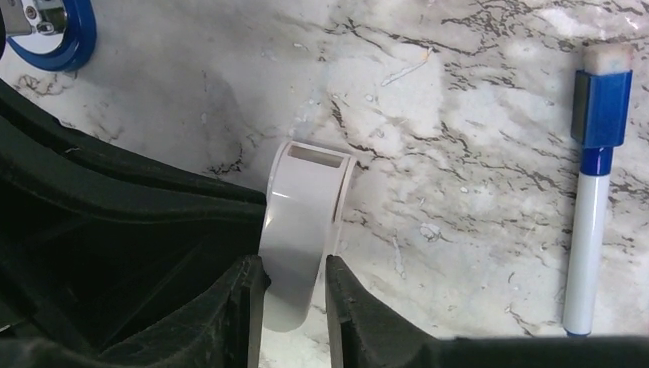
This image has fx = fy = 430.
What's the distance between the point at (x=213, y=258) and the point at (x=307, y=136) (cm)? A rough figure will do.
6 cm.
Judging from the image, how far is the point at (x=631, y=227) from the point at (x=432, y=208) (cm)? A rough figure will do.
7 cm.
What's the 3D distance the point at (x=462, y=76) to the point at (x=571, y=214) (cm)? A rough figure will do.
7 cm.
